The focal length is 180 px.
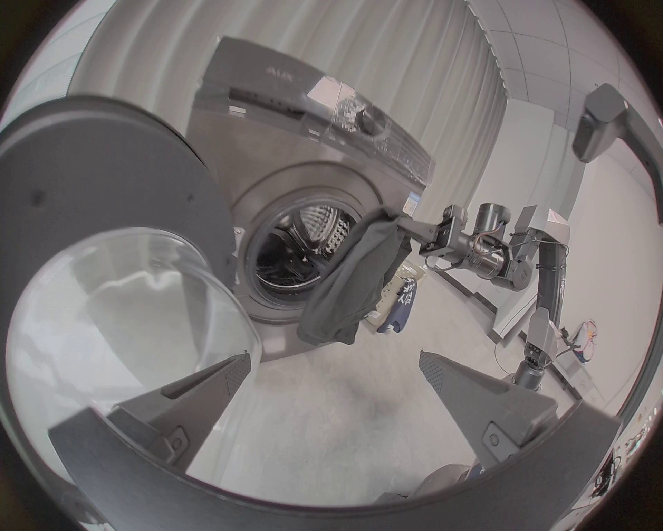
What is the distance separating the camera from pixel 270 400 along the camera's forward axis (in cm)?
49.8

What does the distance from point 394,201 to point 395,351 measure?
80.7 cm

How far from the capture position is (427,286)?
1.861 meters

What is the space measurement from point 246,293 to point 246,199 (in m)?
0.221

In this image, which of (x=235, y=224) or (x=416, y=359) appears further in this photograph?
(x=416, y=359)

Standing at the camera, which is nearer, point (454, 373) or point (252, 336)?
point (454, 373)

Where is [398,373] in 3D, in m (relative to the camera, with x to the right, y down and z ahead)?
(0.332, 0.535, 0.768)

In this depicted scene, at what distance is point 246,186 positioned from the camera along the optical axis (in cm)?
26.7

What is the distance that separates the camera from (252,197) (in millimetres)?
287

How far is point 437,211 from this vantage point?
167.9 centimetres

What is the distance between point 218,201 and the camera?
181 millimetres

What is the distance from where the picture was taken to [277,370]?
60.6cm

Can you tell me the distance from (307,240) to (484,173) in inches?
98.18

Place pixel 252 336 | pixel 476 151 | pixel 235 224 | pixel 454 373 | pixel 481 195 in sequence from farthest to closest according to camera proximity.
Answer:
pixel 481 195
pixel 476 151
pixel 235 224
pixel 252 336
pixel 454 373

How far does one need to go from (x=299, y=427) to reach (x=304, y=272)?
53.4cm

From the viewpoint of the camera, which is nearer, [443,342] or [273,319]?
[273,319]

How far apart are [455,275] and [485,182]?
1308 mm

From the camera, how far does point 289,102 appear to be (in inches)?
8.12

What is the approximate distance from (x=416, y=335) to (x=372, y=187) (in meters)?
1.047

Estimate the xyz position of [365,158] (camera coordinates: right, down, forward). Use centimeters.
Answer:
(7.1, -22.1, 33.5)

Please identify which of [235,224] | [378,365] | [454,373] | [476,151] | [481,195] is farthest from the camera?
[481,195]

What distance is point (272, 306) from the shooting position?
18.10 inches

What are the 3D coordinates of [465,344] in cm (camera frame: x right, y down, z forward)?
(107.5, 63.4, 115.2)
